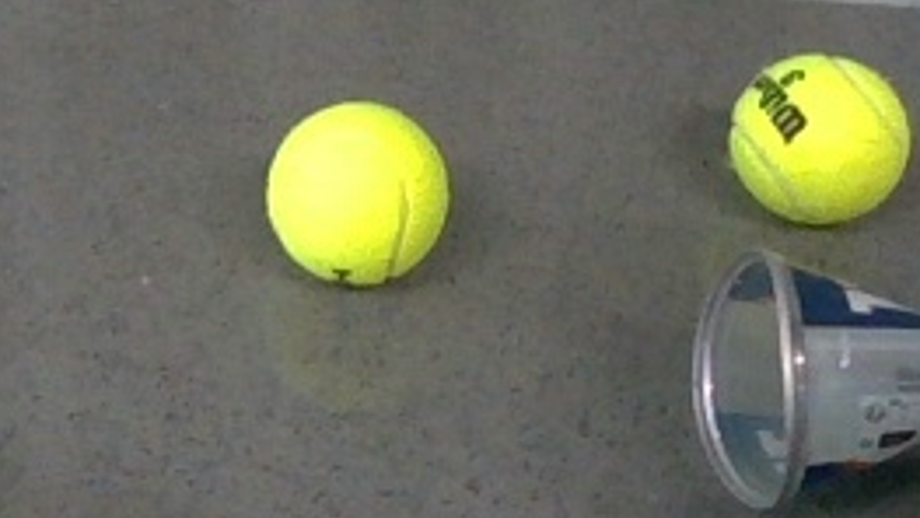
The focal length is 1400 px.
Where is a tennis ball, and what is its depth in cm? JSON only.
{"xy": [358, 173], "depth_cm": 49.7}
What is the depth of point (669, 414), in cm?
48.0
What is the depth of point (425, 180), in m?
0.506
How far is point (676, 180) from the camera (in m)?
0.598
